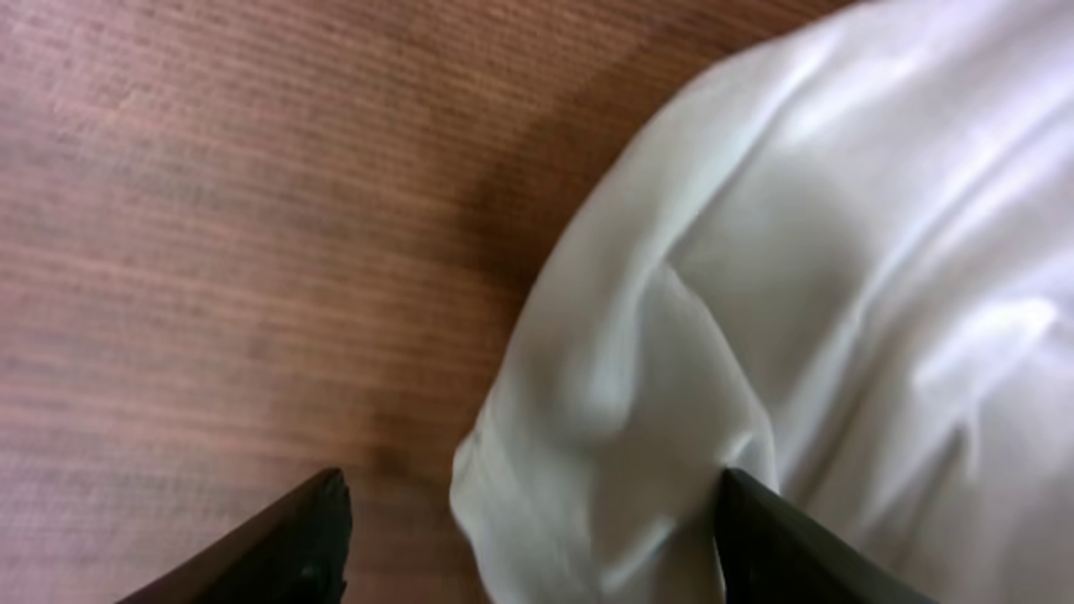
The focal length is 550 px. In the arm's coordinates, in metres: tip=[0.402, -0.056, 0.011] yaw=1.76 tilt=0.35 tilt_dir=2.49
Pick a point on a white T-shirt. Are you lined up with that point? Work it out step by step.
White T-shirt: pixel (796, 324)
Where the gripper would land: (524, 478)
Gap right in the picture ~ 0.056 m
Gap up in the picture ~ 0.026 m
Picture right, in the arm's axes = (cos(yaw), sin(yaw)) = (cos(1.76), sin(1.76)) = (-0.188, 0.982)
Picture up, in the arm's axes = (-sin(yaw), cos(yaw)) = (-0.982, -0.188)
Move = gap right * picture right + gap up * picture up = 0.056 * (-0.188, 0.982) + 0.026 * (-0.982, -0.188) = (-0.036, 0.050) m
Goal = tip + move = (0.402, -0.056) + (-0.036, 0.050) = (0.366, -0.006) m
Distance to move = sqrt((-0.036)**2 + 0.050**2) = 0.062 m
Lined up (within 0.02 m)? 0.062 >= 0.02, so no
